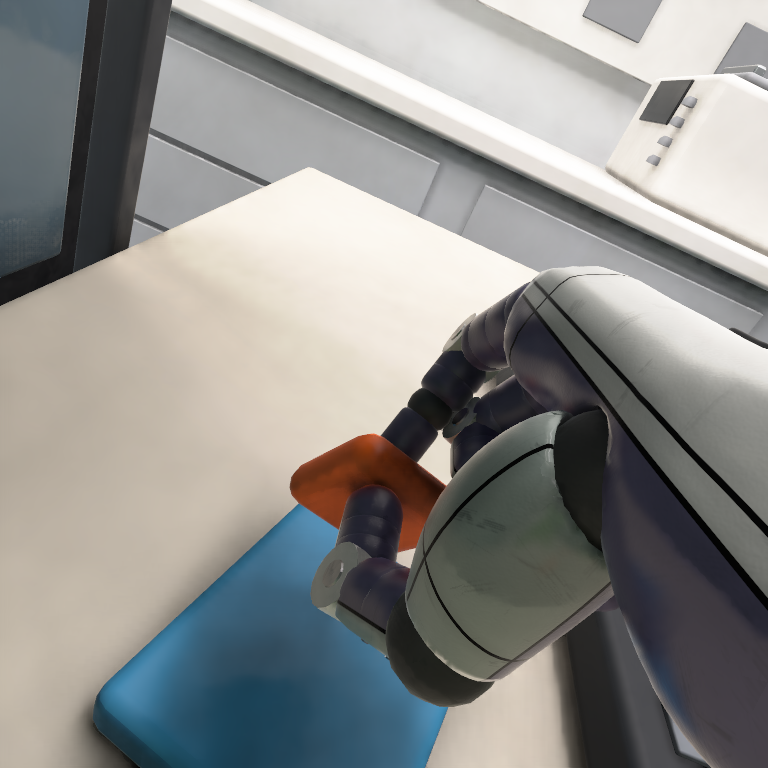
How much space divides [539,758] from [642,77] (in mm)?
2570

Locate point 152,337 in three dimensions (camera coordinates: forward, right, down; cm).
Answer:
(32.3, -13.3, -2.7)

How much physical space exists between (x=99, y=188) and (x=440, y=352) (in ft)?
0.92

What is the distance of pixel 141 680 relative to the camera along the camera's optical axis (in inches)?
6.16

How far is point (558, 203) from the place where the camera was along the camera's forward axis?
4.522 ft

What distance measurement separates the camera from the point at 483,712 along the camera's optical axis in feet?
0.69

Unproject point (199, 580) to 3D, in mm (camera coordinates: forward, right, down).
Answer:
(209, -69, 73)

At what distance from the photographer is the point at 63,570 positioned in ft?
0.63

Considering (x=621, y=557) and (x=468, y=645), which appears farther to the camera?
(x=468, y=645)

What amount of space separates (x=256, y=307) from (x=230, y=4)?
1.29 m

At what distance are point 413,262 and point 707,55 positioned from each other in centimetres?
220.1

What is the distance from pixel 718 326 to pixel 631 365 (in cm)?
2.0

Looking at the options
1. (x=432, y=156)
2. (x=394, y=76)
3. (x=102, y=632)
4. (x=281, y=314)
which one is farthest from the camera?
(x=394, y=76)

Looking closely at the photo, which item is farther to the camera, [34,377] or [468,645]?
[34,377]

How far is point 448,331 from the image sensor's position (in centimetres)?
50.8

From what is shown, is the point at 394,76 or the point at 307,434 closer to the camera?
the point at 307,434

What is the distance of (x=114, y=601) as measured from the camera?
0.19 meters

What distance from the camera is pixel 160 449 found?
0.26 meters

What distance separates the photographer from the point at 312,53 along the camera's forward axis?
1.27 m

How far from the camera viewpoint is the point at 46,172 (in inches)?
13.47

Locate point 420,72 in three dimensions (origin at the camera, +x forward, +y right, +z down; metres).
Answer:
(2.382, 0.155, -1.319)

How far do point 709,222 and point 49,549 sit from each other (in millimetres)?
1668

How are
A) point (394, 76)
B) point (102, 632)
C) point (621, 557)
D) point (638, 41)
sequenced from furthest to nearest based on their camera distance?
1. point (638, 41)
2. point (394, 76)
3. point (102, 632)
4. point (621, 557)
